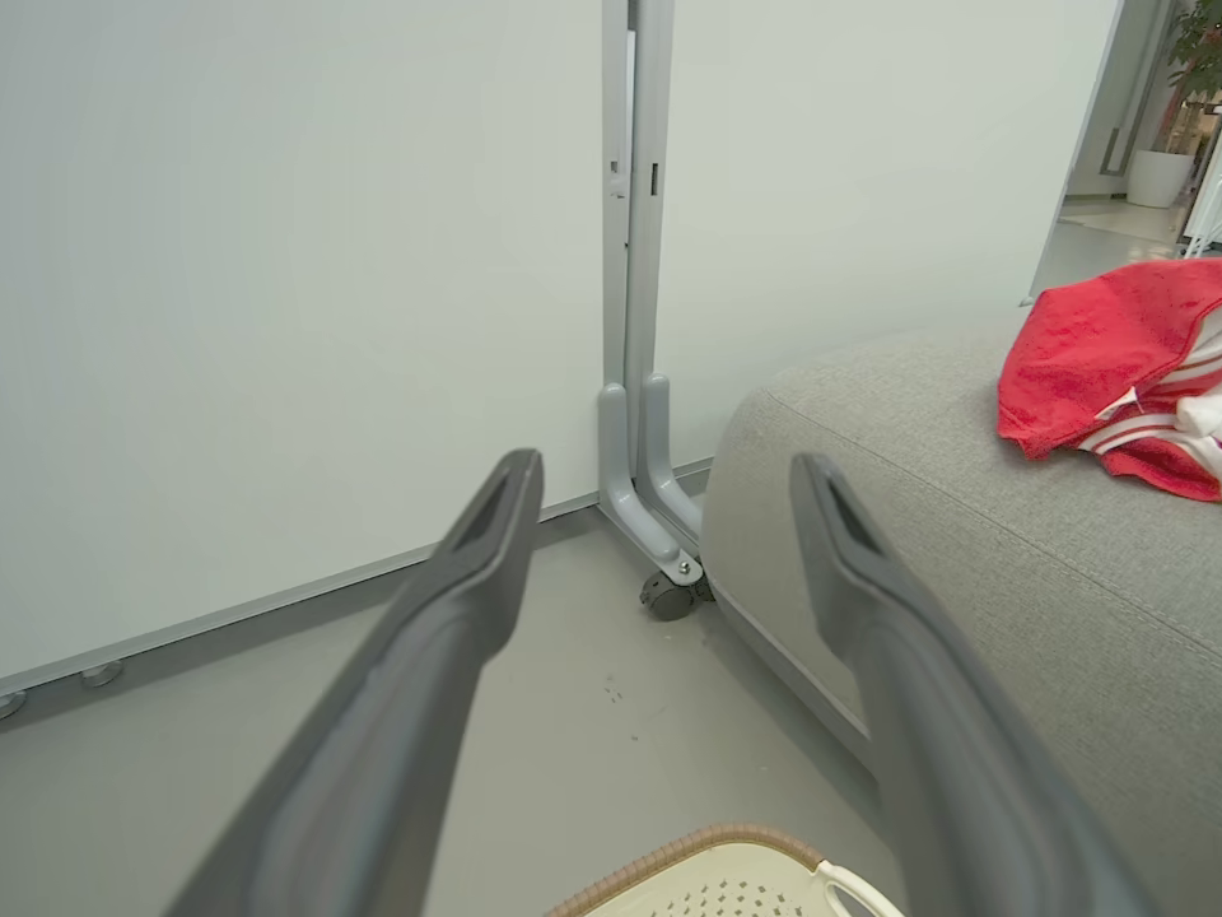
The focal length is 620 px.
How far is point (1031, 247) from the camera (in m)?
1.246
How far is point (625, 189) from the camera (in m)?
0.711
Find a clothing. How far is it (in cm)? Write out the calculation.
Location: (1171, 371)
Edge pixels: (1189, 499), (1203, 258)
Size in the image = sqrt((1203 - 1189)^2 + (499 - 258)^2) = 241 px
Physical size ≈ 16.5 cm
Depth = focal length * physical size / size in the image = 620 * 16.5 / 241 = 42.4 cm
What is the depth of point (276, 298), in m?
0.558
